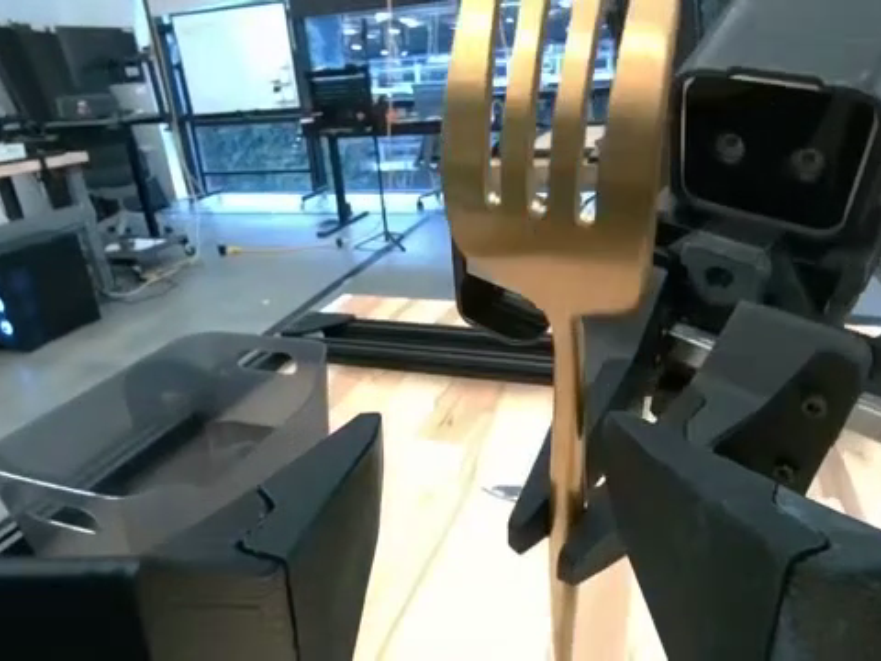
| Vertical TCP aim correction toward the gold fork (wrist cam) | up |
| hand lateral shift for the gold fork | 9 millimeters to the right |
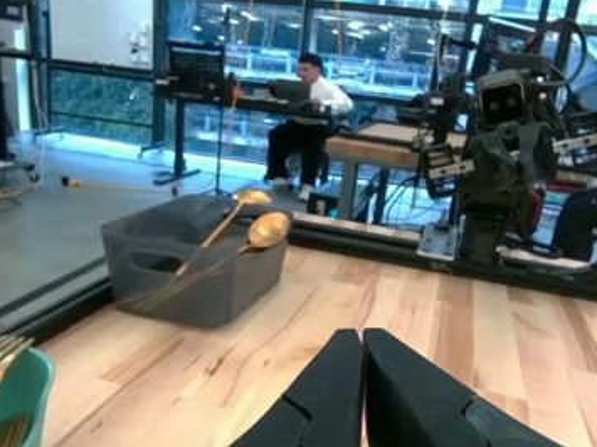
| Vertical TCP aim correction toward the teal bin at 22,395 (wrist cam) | down |
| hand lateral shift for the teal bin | 168 millimeters to the left |
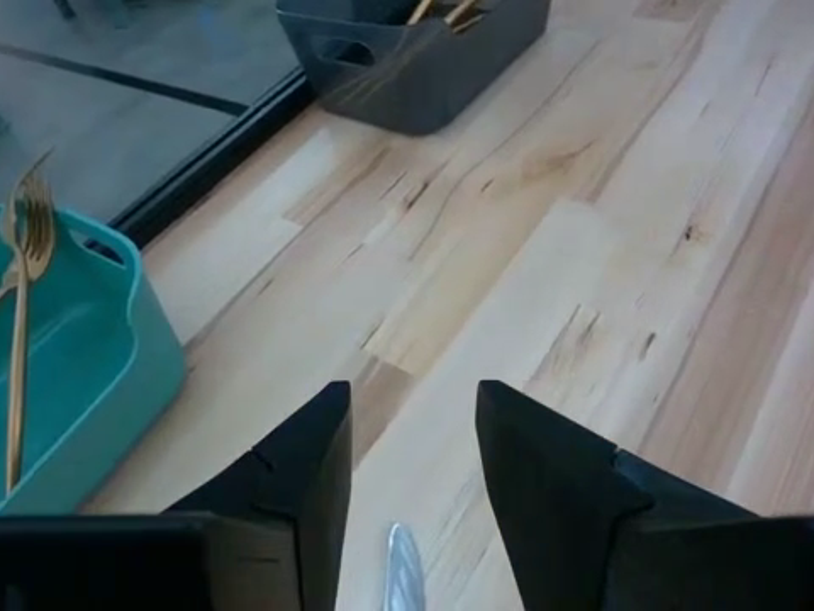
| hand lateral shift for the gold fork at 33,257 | 188 millimeters to the left |
